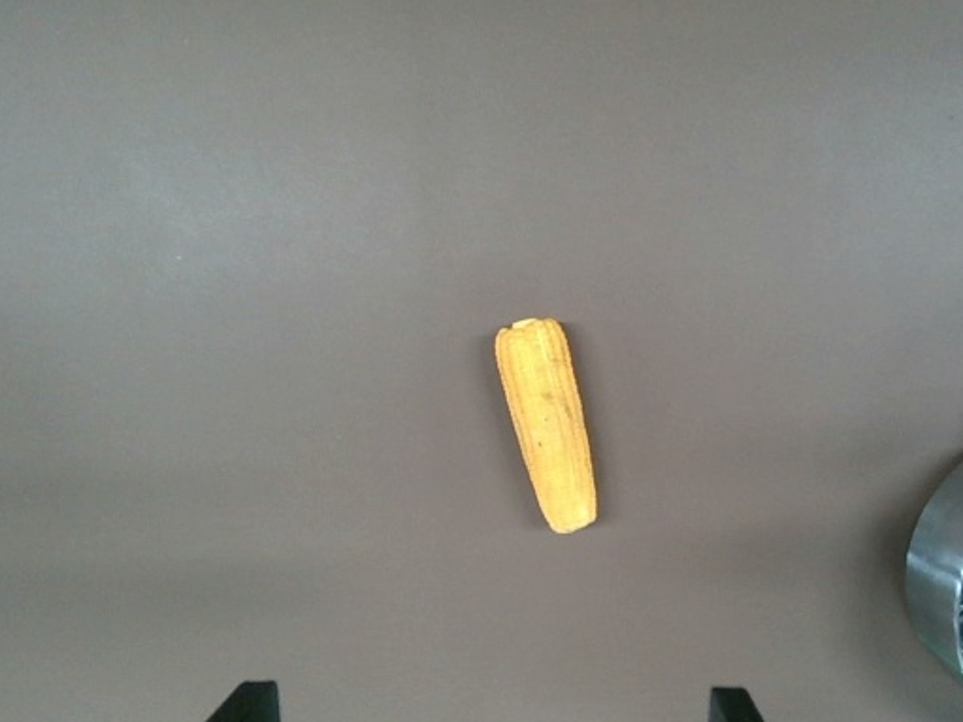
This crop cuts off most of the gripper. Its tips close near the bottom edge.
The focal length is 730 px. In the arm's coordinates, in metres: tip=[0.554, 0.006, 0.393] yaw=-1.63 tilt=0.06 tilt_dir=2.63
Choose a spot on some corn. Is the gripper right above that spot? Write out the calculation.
Corn: pixel (530, 349)
Where the gripper would land: (542, 437)
Offset right in the picture ≈ -0.008 m
Offset up in the picture ≈ 0.062 m
Picture right, in the arm's axes = (cos(yaw), sin(yaw)) = (cos(-1.63), sin(-1.63)) = (-0.059, -0.998)
Picture up, in the arm's axes = (-sin(yaw), cos(yaw)) = (0.998, -0.059)
Move = offset right × picture right + offset up × picture up = -0.008 × (-0.059, -0.998) + 0.062 × (0.998, -0.059) = (0.062, 0.004) m
Goal = tip + move = (0.554, 0.006) + (0.062, 0.004) = (0.616, 0.010) m
Distance to move = √(0.062² + 0.004²) = 0.062 m
Lined up (within 0.02 m)? 0.062 ≥ 0.02, so no
